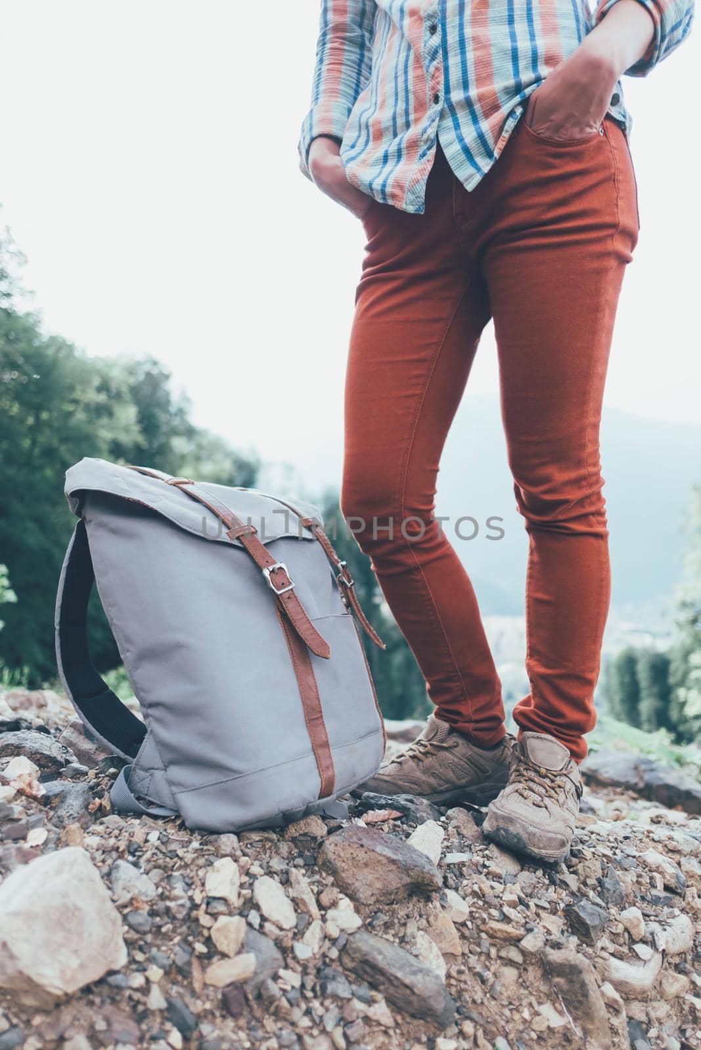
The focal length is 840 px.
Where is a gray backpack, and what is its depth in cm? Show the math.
Position in the image: (217, 648)
Opposite edges: (96, 459), (308, 812)
Size in pixels = sqrt((308 - 96)**2 + (812 - 459)**2) = 412 px
Real size ~ 46.9 cm
Distance from the camera = focal length * real size / size in pixels = 840 * 46.9 / 412 = 95.6 cm
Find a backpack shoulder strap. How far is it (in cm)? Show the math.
Position in the image: (80, 659)
Opposite edges: (75, 525), (115, 754)
Size in pixels = sqrt((115 - 75)**2 + (754 - 525)**2) = 232 px
Real size ~ 29.6 cm
Distance from the camera = focal length * real size / size in pixels = 840 * 29.6 / 232 = 107.2 cm
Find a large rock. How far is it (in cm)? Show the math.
Position in the image: (378, 865)
Opposite edges: (320, 850), (441, 884)
Size in pixels = sqrt((441 - 320)**2 + (884 - 850)**2) = 126 px
Real size ~ 14.1 cm
Distance from the camera = focal length * real size / size in pixels = 840 * 14.1 / 126 = 94.0 cm
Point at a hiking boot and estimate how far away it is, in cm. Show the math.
Position in the image: (443, 768)
Opposite edges: (355, 789), (506, 764)
Size in pixels = sqrt((506 - 355)**2 + (789 - 764)**2) = 153 px
Real size ~ 21.5 cm
Distance from the camera = focal length * real size / size in pixels = 840 * 21.5 / 153 = 118.0 cm
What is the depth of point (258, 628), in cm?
97.6
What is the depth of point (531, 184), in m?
0.953
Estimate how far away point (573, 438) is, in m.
1.019
